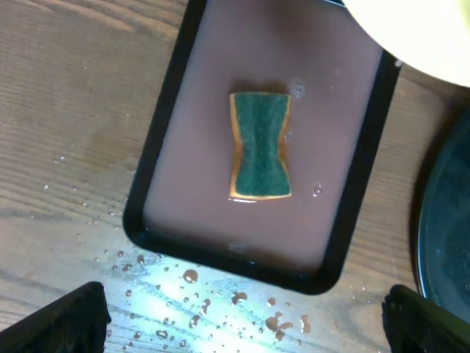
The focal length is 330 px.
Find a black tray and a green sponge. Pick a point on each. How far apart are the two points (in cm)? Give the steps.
Black tray: pixel (312, 285), depth ≈ 31.4 cm
Green sponge: pixel (260, 108), depth ≈ 28.4 cm
Difference in the image plane ≈ 16.8 cm
Depth difference = 31.4 − 28.4 = 3.0 cm
Distance = √(difference in the image plane² + depth difference²) = √(16.8² + 3.0²) = 17.1 cm
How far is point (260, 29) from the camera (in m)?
0.309
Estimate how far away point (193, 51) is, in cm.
30.4
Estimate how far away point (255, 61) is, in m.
0.309
